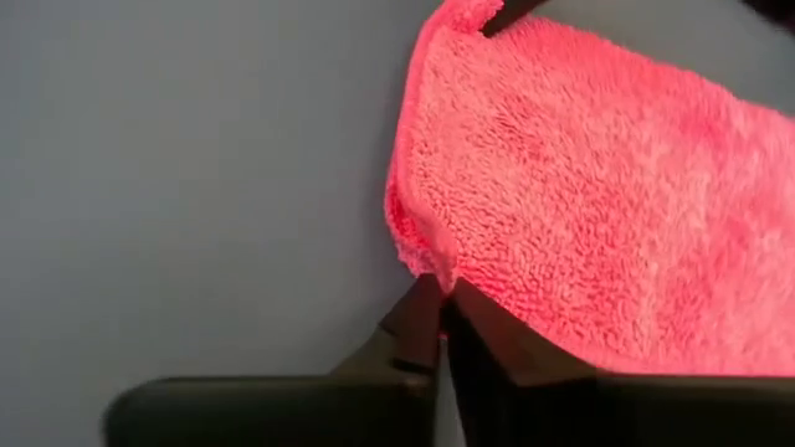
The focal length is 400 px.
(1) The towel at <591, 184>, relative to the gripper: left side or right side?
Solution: right
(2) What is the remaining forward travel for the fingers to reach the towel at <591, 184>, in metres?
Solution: 0.05
